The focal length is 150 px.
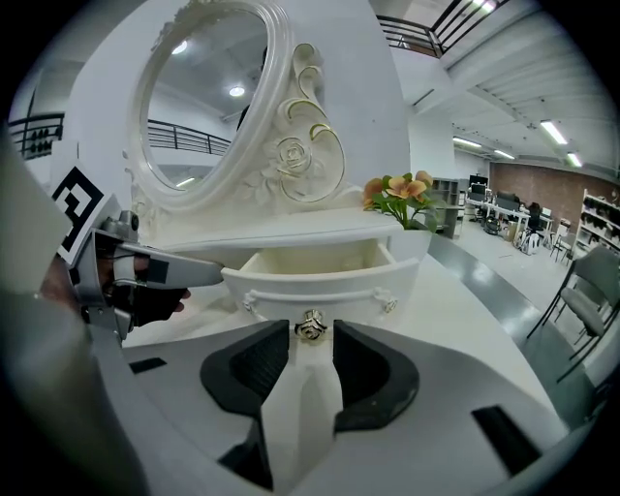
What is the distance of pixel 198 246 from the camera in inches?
7.09

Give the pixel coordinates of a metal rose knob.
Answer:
[311, 328]

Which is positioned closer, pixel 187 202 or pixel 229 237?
pixel 229 237

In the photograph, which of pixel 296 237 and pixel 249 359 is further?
pixel 296 237

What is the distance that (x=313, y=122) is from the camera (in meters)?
0.198

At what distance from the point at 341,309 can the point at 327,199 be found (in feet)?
0.629

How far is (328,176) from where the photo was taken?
23.0 cm

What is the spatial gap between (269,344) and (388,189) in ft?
0.722

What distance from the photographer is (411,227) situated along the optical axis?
18.6 centimetres

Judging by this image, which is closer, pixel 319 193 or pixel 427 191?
pixel 427 191

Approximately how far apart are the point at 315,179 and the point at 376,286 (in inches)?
7.91

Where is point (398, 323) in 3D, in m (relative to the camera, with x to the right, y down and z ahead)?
(0.092, 0.079, 0.131)

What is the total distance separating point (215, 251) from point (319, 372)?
0.188 metres

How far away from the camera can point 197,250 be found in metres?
0.186

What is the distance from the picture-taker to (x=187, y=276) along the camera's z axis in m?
0.108

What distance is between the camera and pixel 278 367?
8.3 cm

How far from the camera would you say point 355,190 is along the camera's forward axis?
23.6 centimetres

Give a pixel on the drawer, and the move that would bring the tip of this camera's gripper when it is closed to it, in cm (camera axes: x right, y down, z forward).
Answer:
(321, 280), offset (1.4, -3.0, -0.4)

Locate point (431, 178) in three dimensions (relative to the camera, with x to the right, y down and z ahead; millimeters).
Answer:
(185, -106, 174)
